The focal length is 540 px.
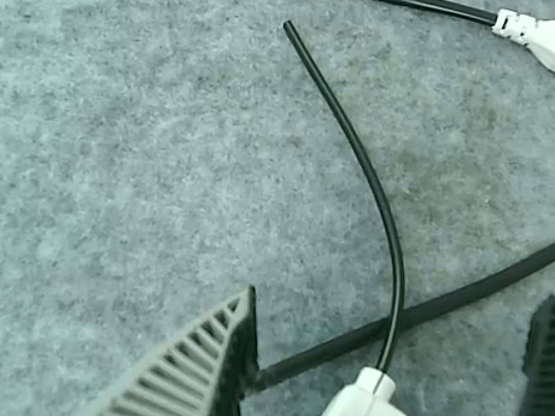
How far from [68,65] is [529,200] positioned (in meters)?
0.164

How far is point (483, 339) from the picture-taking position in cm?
16.8

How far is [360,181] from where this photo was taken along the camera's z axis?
0.599 feet

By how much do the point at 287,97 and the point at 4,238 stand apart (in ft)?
0.327

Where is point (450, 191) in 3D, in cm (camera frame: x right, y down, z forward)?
(6.0, -0.6, 18.4)

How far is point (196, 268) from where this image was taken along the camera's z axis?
6.65 inches

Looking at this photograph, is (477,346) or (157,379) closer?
(157,379)

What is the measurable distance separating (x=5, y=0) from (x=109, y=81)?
47mm

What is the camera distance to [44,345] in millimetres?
158

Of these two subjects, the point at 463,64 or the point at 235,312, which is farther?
the point at 463,64

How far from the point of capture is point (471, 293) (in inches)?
6.70

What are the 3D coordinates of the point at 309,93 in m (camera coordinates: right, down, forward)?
(0.011, -0.041, 0.192)

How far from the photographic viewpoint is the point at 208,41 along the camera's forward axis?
0.195 meters

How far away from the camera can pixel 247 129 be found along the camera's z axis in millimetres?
186

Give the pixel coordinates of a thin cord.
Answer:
(386, 220)

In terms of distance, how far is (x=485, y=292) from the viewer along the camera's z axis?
0.171 metres

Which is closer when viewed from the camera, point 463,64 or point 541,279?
point 541,279

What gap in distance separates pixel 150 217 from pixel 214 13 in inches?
3.14
